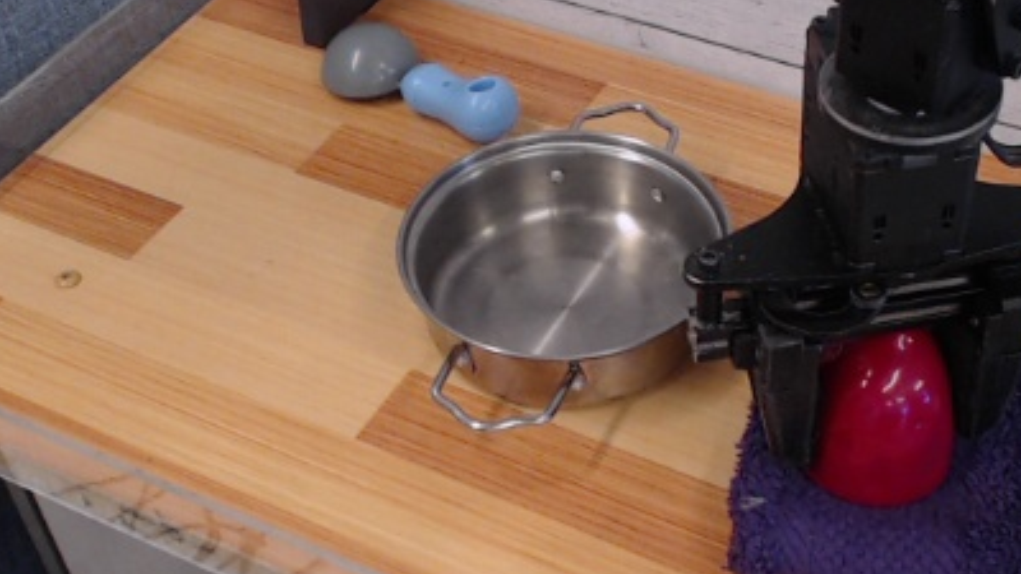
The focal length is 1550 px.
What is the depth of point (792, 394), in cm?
38.2
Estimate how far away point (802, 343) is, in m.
0.372
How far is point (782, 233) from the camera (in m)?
0.375
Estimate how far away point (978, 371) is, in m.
0.394
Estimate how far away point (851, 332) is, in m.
0.385
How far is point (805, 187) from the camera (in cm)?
38.8
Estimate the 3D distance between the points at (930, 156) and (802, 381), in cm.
6.8
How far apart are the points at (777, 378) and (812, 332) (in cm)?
1.4
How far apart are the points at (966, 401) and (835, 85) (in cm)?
10.8
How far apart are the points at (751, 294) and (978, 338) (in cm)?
6.1
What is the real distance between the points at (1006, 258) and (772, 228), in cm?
5.9
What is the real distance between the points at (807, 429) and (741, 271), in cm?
5.2
